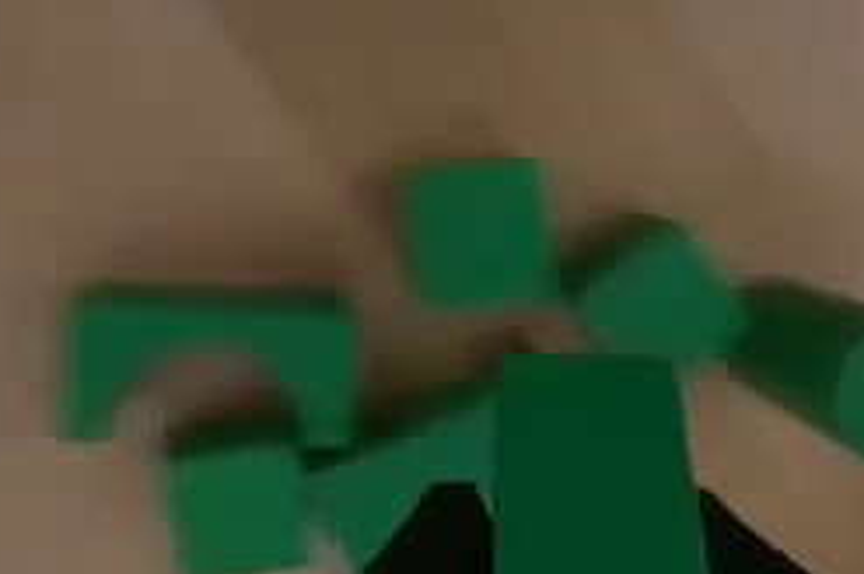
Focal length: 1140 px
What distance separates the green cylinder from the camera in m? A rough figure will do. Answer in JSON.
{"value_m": 0.22}
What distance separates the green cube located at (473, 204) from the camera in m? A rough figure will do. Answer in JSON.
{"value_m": 0.24}
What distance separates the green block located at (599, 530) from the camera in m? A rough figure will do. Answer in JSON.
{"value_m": 0.08}
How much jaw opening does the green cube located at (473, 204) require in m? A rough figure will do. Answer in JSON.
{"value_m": 0.03}
